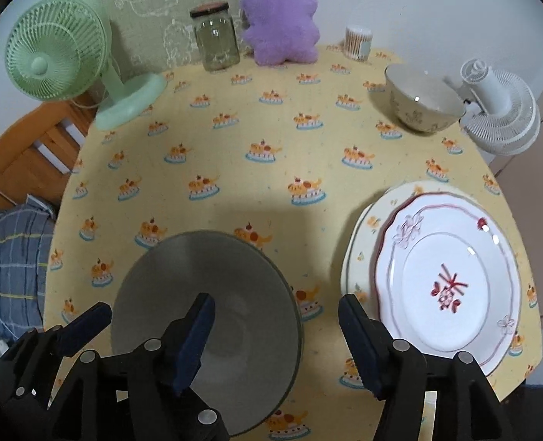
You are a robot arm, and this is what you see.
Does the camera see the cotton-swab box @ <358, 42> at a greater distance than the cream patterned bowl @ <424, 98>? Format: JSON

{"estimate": true}

